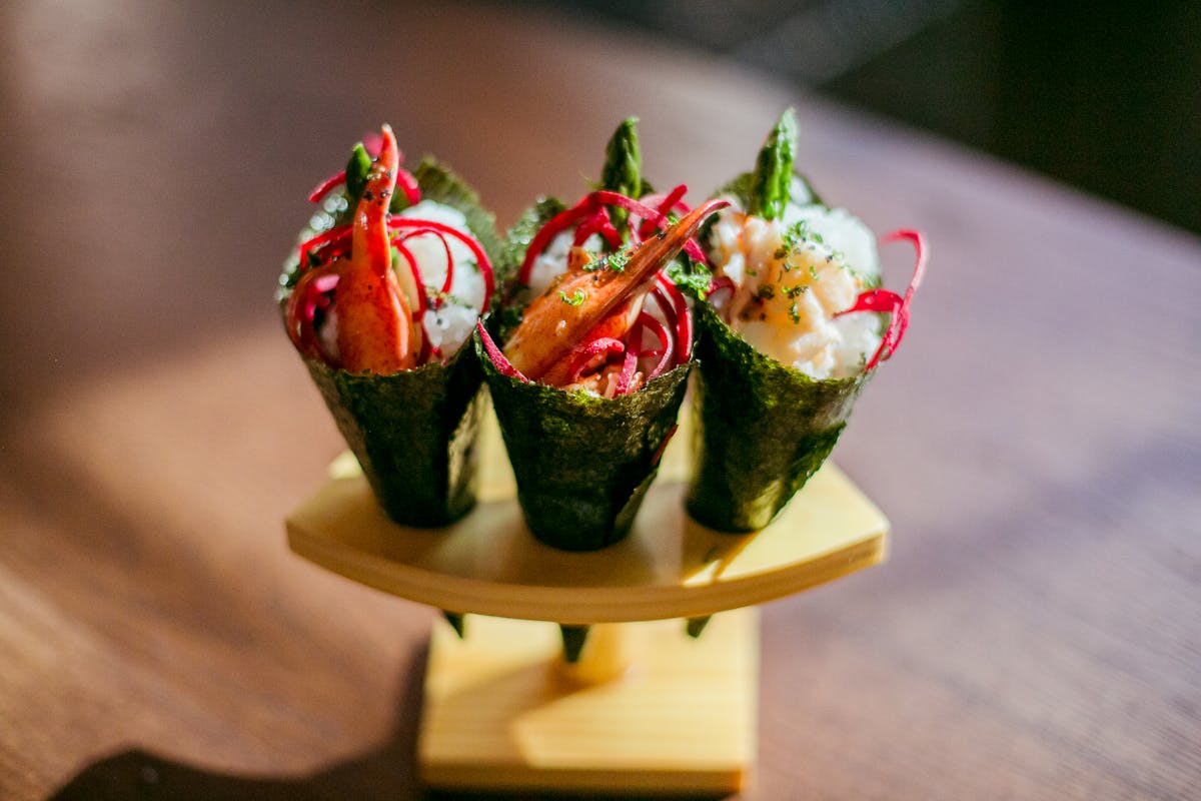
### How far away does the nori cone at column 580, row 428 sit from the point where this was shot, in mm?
About 354mm.

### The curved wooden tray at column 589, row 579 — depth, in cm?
About 37.9cm.

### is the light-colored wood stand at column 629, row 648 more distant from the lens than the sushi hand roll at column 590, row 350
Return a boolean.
True

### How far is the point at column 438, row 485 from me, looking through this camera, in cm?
About 38.3cm.

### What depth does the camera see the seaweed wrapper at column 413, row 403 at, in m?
About 0.365m.

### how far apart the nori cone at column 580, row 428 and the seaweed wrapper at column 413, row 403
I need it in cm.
About 4.2cm.

